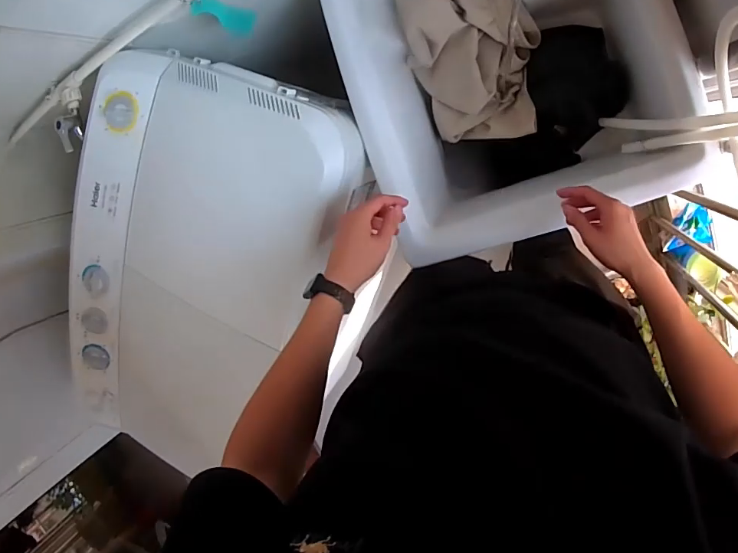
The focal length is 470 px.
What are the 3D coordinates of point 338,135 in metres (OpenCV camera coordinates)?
(-0.046, -0.192, 0.633)

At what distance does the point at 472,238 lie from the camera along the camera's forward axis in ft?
2.324

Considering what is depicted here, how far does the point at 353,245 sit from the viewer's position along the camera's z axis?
578mm

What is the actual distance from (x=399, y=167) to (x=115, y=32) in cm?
53.1

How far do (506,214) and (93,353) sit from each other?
2.786 feet

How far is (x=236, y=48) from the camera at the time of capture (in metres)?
0.858

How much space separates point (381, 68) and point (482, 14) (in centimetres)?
20.6

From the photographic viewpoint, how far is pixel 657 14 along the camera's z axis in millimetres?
505

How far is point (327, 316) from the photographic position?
1.733 ft

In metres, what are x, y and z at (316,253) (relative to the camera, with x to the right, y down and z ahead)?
(-0.075, -0.032, 0.678)

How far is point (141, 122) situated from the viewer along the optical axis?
69.3 cm

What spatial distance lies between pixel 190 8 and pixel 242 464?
0.597 m

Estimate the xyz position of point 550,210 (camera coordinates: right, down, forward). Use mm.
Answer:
(278, -100, 683)

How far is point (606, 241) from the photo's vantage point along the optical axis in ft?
1.654

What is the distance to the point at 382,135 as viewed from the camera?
0.716 metres

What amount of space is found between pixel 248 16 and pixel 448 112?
1.340 ft

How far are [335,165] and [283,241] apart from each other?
0.137m

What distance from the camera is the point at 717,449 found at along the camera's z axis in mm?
344
